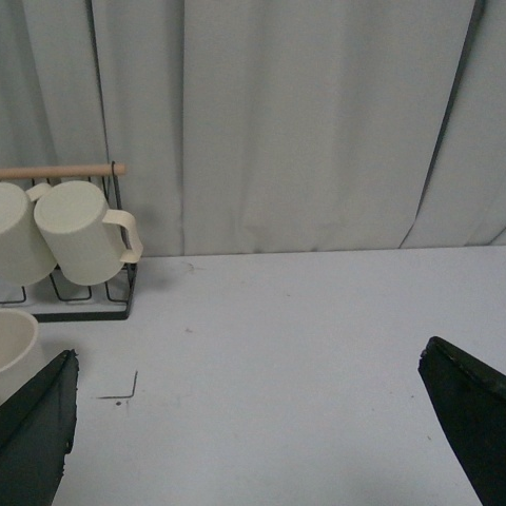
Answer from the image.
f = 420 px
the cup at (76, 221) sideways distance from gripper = 131 millimetres to the left
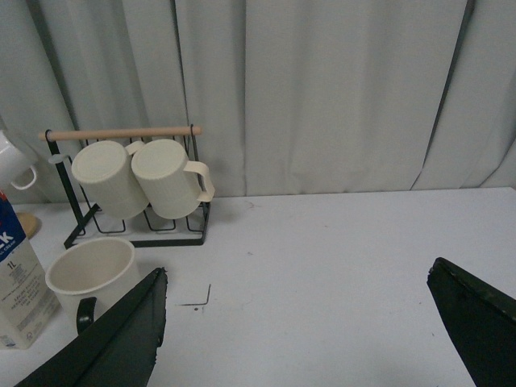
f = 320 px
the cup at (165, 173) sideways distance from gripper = 130 millimetres to the left
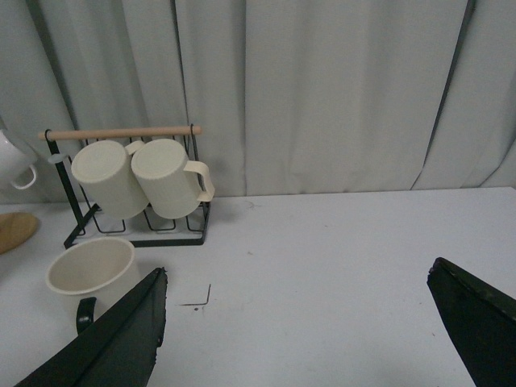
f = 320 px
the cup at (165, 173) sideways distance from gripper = 130 millimetres to the left
